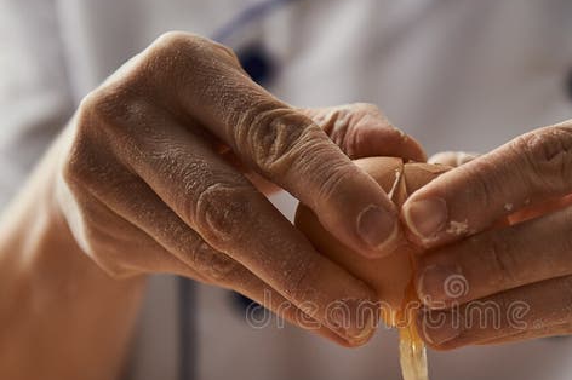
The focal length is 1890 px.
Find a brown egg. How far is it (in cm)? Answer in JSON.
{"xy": [393, 264], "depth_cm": 53.0}
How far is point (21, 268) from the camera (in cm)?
69.2
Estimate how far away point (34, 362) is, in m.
0.71
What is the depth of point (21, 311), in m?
0.70
